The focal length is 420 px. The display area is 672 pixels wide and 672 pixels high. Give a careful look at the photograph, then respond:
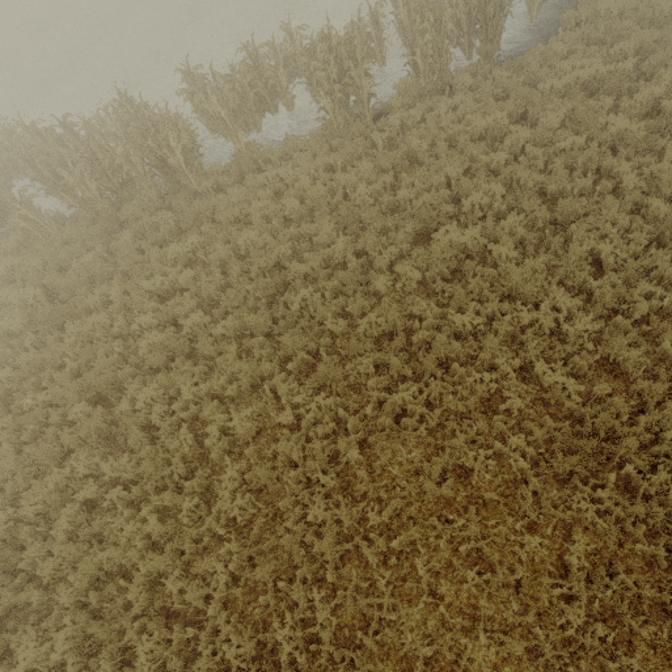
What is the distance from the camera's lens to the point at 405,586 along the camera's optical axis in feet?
18.9

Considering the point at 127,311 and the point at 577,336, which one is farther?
the point at 127,311

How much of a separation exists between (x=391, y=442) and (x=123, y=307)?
7.50 metres

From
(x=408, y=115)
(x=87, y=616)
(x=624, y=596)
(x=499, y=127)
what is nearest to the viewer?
(x=624, y=596)

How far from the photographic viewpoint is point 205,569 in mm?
6769

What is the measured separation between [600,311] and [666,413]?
6.40 ft

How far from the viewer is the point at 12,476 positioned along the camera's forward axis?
8.94 metres

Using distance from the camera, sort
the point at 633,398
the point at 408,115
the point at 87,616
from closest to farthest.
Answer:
1. the point at 633,398
2. the point at 87,616
3. the point at 408,115

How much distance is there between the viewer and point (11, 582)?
7589mm

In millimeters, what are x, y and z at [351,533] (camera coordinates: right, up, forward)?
(269, -3197, 6533)

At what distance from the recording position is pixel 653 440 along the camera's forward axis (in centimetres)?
605

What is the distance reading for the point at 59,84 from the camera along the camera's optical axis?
2100 centimetres

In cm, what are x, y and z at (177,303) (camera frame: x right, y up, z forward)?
(-370, 73, 1022)

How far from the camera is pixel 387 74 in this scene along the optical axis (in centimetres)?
1371

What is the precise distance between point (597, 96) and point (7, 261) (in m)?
15.8

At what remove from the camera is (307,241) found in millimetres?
10319

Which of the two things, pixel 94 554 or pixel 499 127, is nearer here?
pixel 94 554

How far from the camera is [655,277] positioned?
7295 millimetres

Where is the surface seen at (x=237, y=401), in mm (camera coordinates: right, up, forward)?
(-1937, -1344, 8453)

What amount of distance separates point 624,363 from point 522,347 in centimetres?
160

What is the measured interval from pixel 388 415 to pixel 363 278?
10.1 ft

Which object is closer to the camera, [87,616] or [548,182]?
[87,616]

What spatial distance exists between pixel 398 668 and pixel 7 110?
1049 inches
